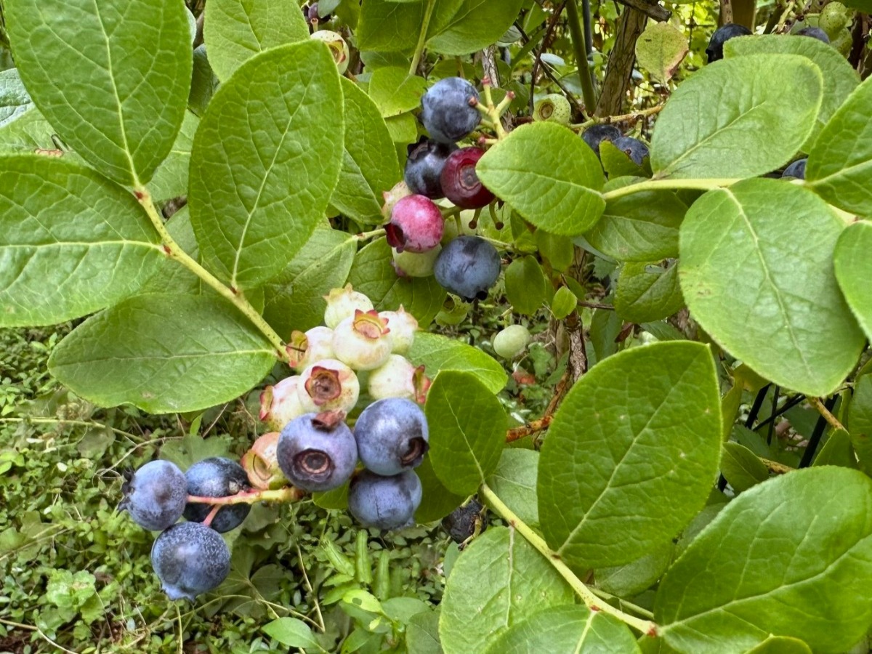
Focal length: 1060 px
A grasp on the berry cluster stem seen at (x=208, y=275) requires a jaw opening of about 0.2 centimeters.
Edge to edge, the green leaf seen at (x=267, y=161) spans 2.7 centimeters.
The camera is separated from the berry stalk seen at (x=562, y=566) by 20.3 centimeters.
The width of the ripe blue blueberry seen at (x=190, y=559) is 1.4 centimeters.
